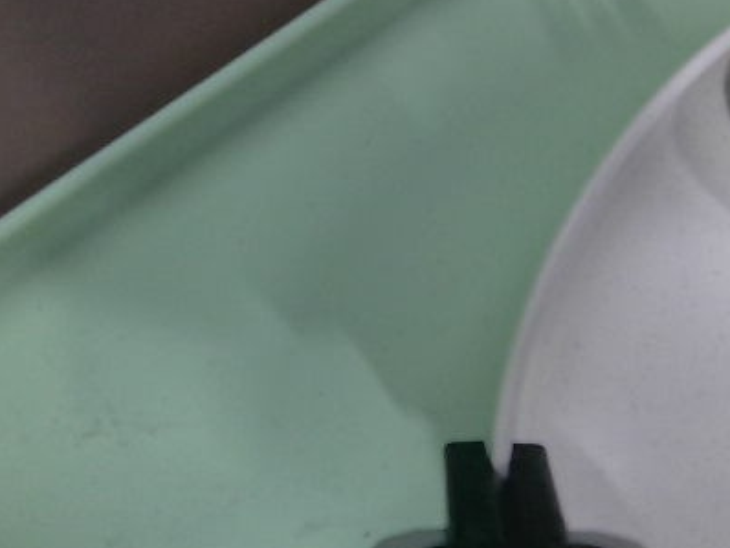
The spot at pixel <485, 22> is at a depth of 7.3 inches.
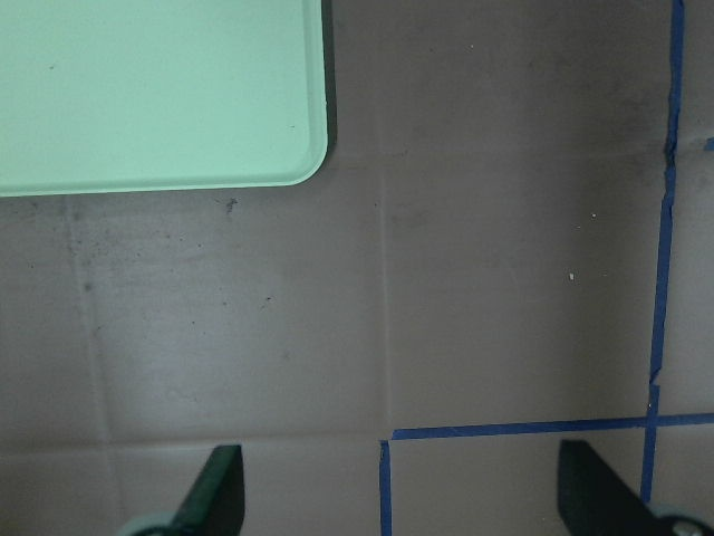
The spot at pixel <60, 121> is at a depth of 15.7 inches.
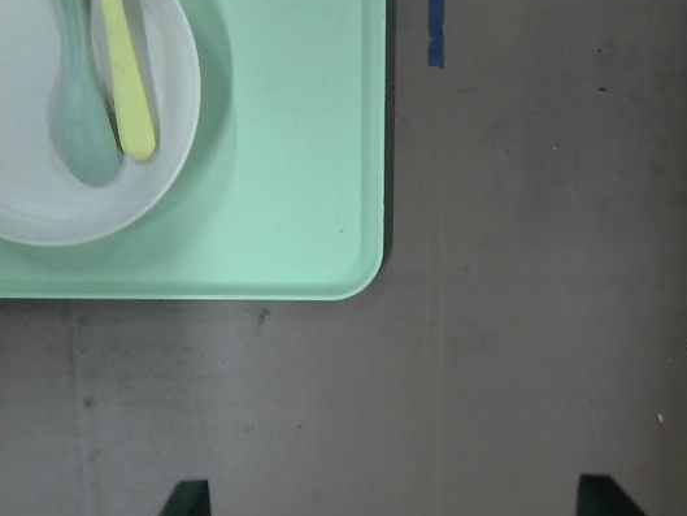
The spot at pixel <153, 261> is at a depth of 16.0 inches.
